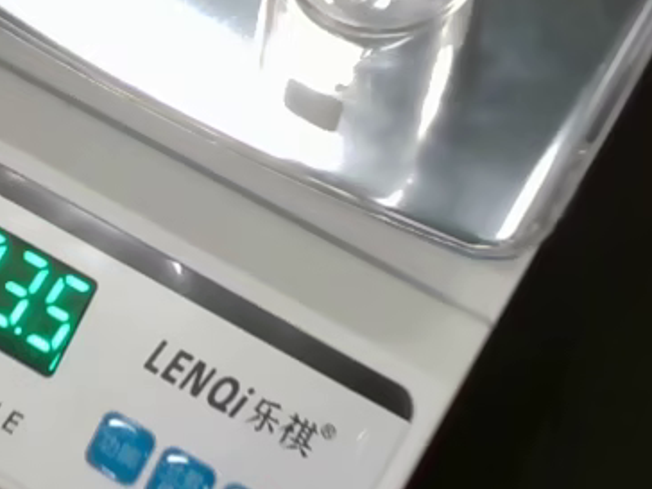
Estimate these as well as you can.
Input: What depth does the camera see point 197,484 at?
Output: 23.9 cm
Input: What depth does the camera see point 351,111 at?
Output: 24.6 cm
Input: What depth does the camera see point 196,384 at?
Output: 24.2 cm
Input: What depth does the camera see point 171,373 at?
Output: 24.3 cm
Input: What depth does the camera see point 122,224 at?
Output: 24.8 cm
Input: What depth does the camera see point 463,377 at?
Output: 23.7 cm
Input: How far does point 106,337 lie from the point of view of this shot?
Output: 24.6 cm
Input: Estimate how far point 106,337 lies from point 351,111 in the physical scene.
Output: 7.5 cm
